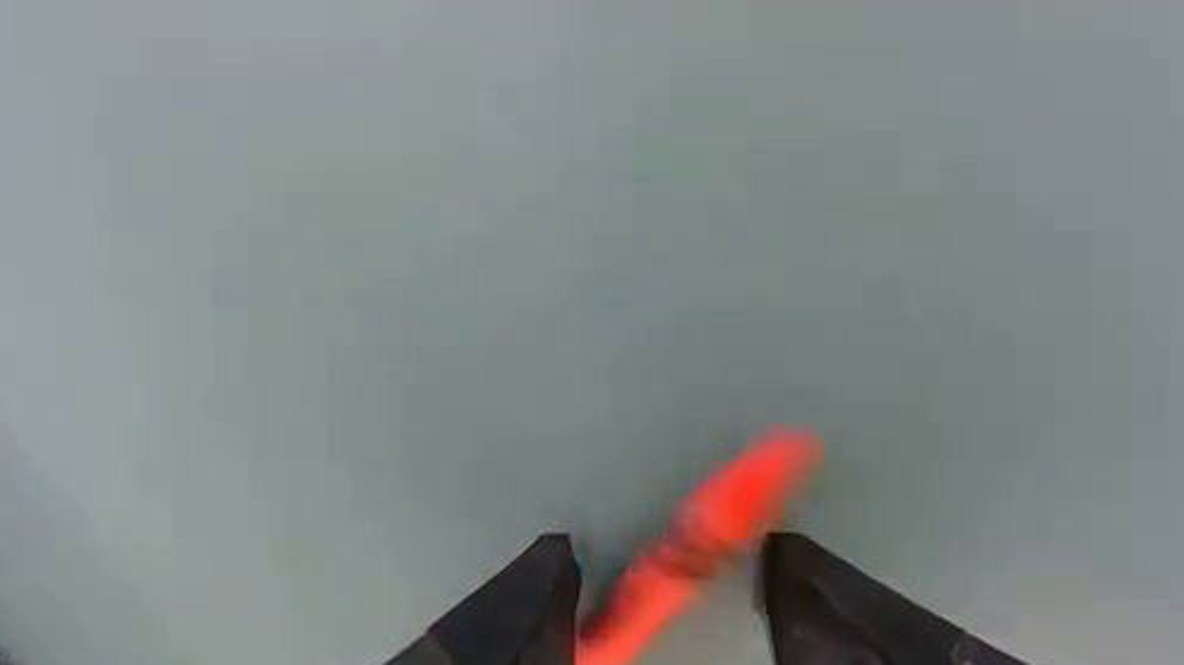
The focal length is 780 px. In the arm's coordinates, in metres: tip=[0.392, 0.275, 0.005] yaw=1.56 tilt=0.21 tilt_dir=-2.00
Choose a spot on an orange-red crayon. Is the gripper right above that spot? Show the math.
Orange-red crayon: pixel (695, 550)
Going straight down, the gripper lands at: (672, 575)
Error right in the picture ≈ 0.003 m
Error up in the picture ≈ 0.005 m
Picture right, in the arm's axes = (cos(yaw), sin(yaw)) = (cos(1.56), sin(1.56)) = (0.011, 1.000)
Picture up, in the arm's axes = (-sin(yaw), cos(yaw)) = (-1.000, 0.011)
Move = error right · picture right + error up · picture up = 0.003 · (0.011, 1.000) + 0.005 · (-1.000, 0.011) = (-0.005, 0.003) m
New position = tip + move = (0.392, 0.275) + (-0.005, 0.003) = (0.387, 0.278) m
Distance to move = √((-0.005)² + 0.003²) = 0.006 m
Lined up (within 0.02 m)? 0.006 < 0.02, so yes
